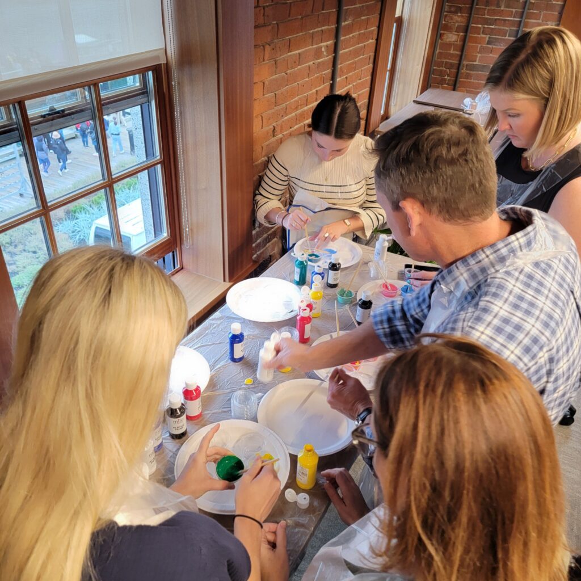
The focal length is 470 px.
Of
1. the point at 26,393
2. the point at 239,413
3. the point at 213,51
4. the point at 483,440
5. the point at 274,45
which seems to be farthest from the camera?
the point at 274,45

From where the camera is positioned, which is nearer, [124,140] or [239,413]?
[239,413]

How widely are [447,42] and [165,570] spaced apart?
5.29 m

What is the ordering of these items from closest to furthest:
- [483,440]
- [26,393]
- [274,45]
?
1. [483,440]
2. [26,393]
3. [274,45]

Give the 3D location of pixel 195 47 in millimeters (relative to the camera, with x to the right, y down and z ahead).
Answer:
(-390, -997, 1941)

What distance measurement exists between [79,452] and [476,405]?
0.62 meters

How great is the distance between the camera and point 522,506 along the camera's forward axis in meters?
0.68

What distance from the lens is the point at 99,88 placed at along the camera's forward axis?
1.76m

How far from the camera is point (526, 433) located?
0.67 m

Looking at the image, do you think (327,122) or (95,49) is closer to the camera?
(95,49)

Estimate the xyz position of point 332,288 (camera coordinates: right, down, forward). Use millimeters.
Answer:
(181, -8, 2025)

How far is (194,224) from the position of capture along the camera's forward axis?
2.41 m

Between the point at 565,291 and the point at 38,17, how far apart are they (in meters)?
1.64

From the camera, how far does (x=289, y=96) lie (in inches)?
102

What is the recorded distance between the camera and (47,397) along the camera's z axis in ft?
2.52

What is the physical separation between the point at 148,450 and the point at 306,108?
2.24m

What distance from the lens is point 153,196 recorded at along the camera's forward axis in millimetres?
2252

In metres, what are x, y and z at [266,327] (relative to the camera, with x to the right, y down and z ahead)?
(-0.09, 0.14, 1.77)

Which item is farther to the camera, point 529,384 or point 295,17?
point 295,17

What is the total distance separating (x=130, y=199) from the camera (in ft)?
7.00

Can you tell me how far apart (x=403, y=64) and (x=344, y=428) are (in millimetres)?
4160

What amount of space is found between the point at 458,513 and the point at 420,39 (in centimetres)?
475

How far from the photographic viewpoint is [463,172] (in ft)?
3.60
